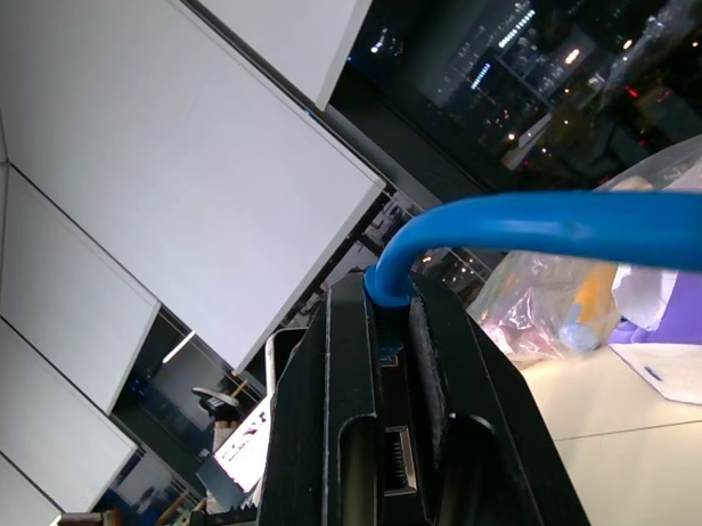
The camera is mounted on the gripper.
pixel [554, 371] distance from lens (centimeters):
46.9
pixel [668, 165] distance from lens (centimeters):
45.2
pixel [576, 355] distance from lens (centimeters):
45.5
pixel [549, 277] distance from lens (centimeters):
52.1
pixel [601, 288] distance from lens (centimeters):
45.4
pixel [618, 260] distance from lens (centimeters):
4.9
